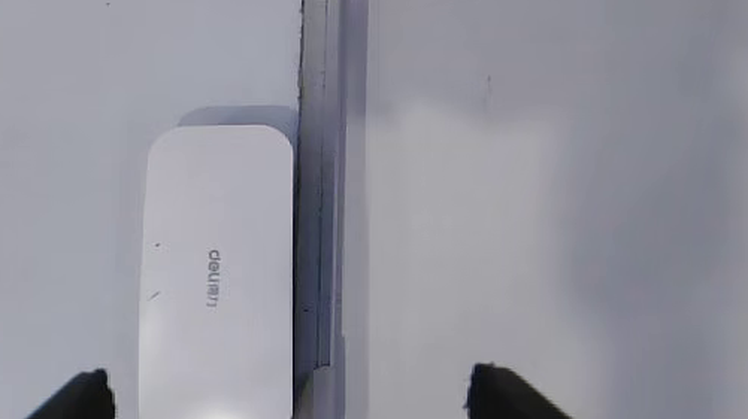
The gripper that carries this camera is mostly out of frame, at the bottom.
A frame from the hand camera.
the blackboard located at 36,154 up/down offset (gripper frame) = 0.9 inches down
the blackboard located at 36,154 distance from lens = 13.4 inches
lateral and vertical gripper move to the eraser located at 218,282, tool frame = 0.9 inches left, 2.1 inches down
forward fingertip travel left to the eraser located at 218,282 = 6.4 inches
